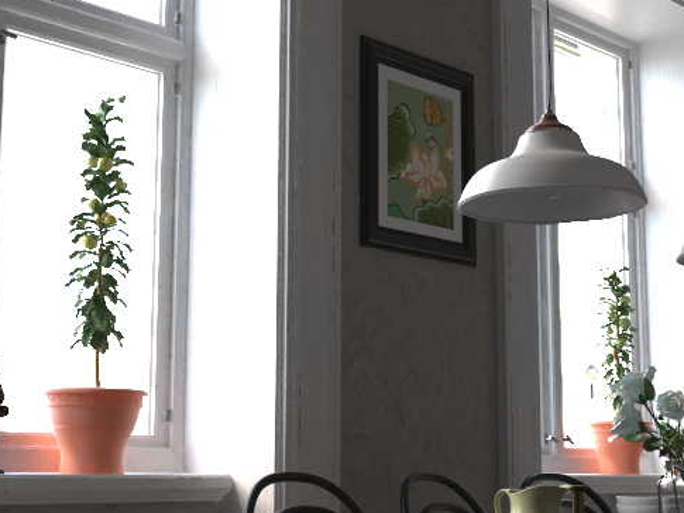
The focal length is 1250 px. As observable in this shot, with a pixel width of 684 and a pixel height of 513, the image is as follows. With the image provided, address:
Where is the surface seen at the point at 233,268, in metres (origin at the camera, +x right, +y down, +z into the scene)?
(-0.30, 0.03, 3.38)

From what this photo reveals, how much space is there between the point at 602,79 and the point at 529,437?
8.87m

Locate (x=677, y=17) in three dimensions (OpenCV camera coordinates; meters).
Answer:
(1.38, -0.99, 5.21)

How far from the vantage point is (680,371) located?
519cm

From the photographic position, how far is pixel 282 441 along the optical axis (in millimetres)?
3195

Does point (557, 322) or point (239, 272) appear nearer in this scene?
point (239, 272)

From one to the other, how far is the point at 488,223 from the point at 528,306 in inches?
11.9

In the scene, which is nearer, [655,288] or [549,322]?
[549,322]

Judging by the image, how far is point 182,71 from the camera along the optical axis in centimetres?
360

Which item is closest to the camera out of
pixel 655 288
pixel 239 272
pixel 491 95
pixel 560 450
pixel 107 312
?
pixel 107 312

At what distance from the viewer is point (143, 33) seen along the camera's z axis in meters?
3.50

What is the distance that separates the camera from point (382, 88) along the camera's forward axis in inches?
144

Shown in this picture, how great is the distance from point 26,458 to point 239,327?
65 cm

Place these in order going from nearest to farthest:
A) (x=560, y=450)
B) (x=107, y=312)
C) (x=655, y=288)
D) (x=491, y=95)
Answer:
(x=107, y=312) → (x=491, y=95) → (x=560, y=450) → (x=655, y=288)

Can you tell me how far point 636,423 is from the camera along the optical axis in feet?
8.50

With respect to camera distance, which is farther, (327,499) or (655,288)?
(655,288)

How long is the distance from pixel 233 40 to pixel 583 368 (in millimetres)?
8519

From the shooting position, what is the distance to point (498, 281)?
13.0 feet

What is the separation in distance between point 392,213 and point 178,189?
621 mm

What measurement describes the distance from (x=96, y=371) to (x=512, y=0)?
1.93 meters

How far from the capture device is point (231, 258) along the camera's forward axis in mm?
3393

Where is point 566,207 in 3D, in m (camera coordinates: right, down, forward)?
(0.48, -0.11, 2.72)

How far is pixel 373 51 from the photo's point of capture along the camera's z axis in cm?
362
